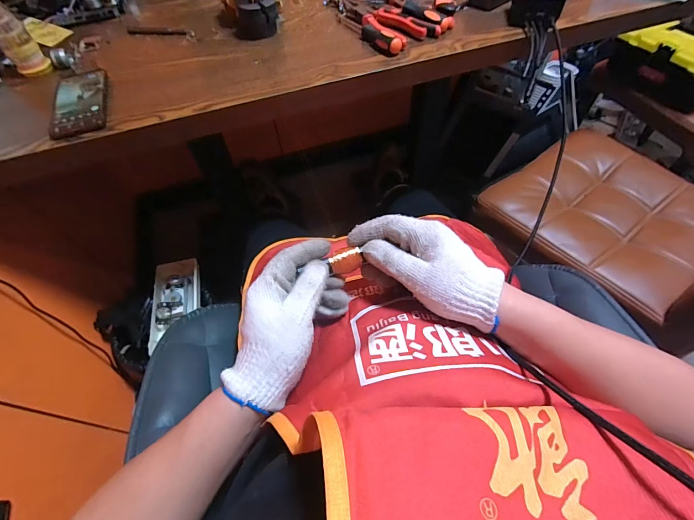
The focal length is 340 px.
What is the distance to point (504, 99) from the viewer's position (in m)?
1.05

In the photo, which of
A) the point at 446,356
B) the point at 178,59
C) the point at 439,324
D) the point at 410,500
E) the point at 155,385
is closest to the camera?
the point at 410,500

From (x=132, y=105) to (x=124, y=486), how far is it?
1.625 ft

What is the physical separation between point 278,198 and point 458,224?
0.70 m

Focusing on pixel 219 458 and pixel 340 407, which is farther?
pixel 219 458

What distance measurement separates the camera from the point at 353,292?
0.39m

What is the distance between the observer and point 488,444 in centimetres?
19.5

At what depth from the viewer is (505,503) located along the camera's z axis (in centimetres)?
17.8

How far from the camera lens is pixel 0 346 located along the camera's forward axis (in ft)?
1.89

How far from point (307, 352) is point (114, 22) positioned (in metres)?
0.77

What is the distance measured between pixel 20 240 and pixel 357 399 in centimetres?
83.5

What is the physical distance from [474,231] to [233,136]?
3.197ft

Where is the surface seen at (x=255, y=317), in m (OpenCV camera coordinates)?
(-0.081, 0.051, 0.305)

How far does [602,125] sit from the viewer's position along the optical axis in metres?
1.50

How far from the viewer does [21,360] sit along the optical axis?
60.7 cm

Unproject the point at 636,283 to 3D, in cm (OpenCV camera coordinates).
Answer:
(54.9, 4.4, 64.8)

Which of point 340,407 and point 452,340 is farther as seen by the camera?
point 452,340

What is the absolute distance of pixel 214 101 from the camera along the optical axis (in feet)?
1.69

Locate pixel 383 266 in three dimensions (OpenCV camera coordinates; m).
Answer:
(0.035, 0.007, 0.330)

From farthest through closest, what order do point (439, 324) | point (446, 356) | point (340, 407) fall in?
point (439, 324), point (446, 356), point (340, 407)

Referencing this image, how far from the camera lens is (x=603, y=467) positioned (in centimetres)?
19.4

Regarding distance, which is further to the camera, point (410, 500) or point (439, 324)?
point (439, 324)

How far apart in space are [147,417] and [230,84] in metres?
0.49
